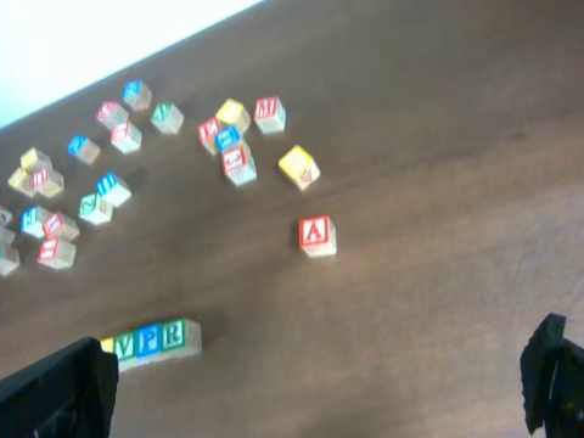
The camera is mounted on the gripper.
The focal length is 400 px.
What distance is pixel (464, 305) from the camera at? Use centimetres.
Approximately 34.7 centimeters
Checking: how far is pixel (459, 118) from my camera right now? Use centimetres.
Approximately 43.0 centimeters
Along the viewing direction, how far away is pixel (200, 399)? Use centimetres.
Approximately 39.7 centimeters
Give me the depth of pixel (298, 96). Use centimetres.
Approximately 53.2 centimeters
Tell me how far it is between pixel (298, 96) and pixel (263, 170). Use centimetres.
Approximately 11.9 centimeters
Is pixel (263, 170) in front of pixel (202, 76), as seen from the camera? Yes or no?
Yes
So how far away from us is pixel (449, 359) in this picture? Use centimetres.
Approximately 33.3 centimeters
